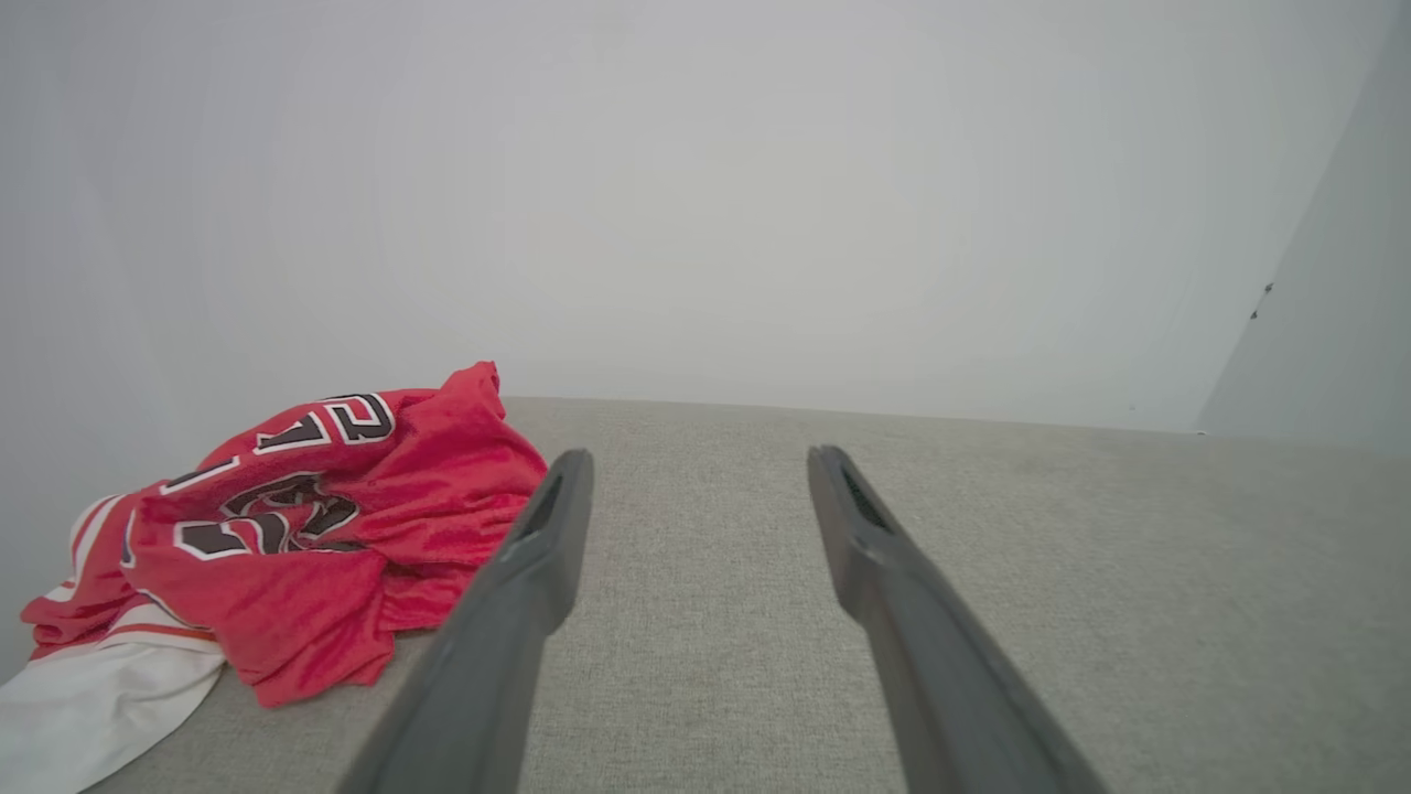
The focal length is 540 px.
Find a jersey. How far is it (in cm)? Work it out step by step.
Position in the image: (305, 549)
Edges: (229, 440), (346, 680)
Size in the image = sqrt((346 - 229)**2 + (680 - 440)**2) = 267 px
True size ~ 11.1 cm
Depth = focal length * true size / size in the image = 540 * 11.1 / 267 = 22.4 cm
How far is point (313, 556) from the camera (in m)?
0.219
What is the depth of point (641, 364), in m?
0.624
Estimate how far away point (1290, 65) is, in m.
0.529
